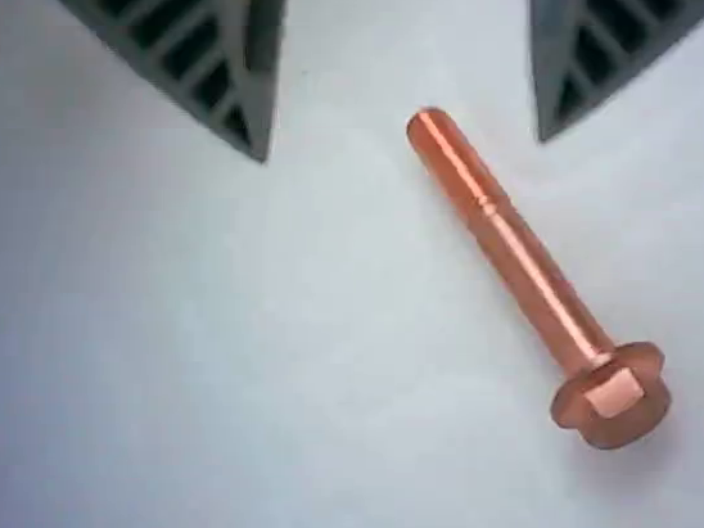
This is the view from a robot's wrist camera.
What is the true 3D distance from the point at (120, 99) to the point at (46, 104)? -> ~22mm
How far away from the viewer does the point at (107, 166) sit? -> ~185mm
Can you tell how far the point at (120, 99) is from the camera? -> ~179mm
What's the as-the-crow-flies distance from the point at (111, 140) to the point at (88, 139)? -> ~7mm
